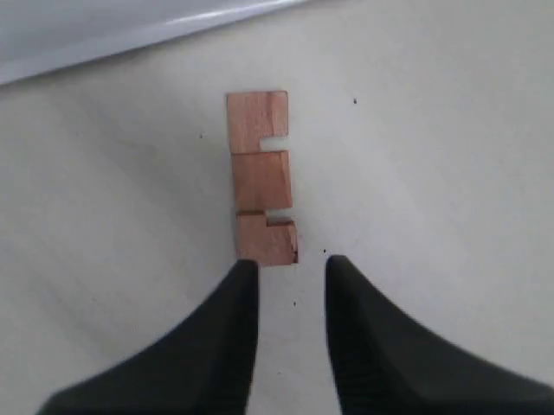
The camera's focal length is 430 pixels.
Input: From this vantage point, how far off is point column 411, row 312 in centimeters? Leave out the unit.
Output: 20.4
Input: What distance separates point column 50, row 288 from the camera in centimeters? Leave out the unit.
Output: 18.2
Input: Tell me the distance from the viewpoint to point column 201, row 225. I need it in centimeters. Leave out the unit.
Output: 18.5
